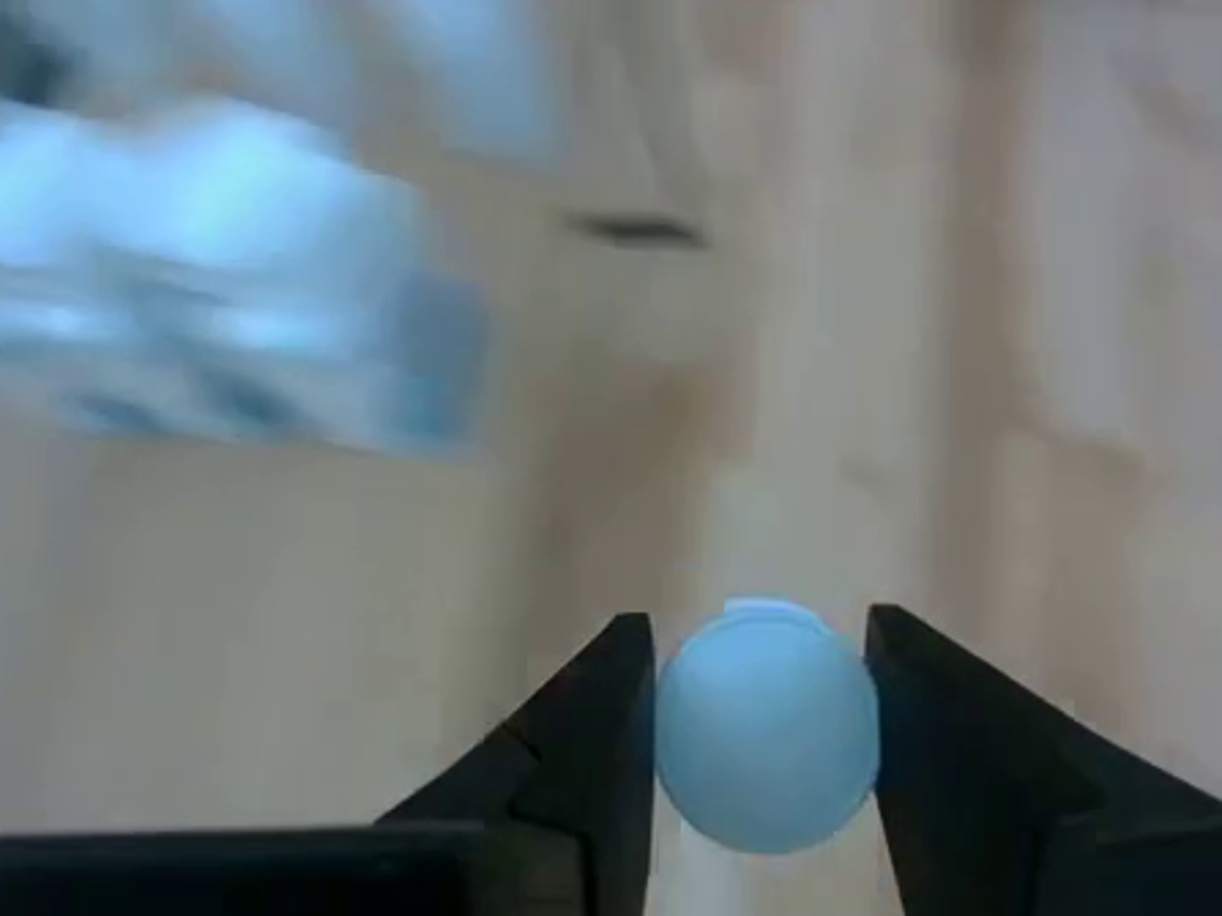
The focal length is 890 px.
Does the pale blue bottle at pixel column 761, row 725 have a width larger than 4cm?

no

How far into the scene is the pale blue bottle at pixel column 761, row 725, counting from the camera? [cm]

9.4

